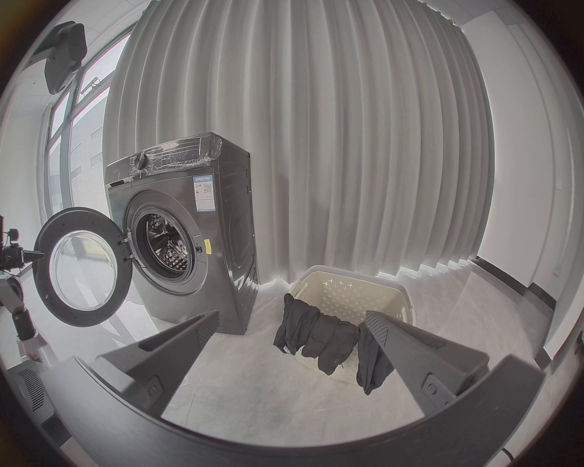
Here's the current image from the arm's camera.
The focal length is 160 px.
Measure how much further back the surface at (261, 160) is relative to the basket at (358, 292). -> about 23 centimeters
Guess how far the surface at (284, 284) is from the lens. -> about 106 centimeters
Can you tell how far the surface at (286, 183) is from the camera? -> about 84 centimeters
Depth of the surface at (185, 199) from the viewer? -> about 44 centimeters
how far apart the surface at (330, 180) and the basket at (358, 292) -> about 59 centimeters
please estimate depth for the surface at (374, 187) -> about 90 centimeters
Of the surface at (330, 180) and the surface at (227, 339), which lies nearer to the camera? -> the surface at (227, 339)
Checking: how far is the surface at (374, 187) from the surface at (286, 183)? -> about 55 centimeters
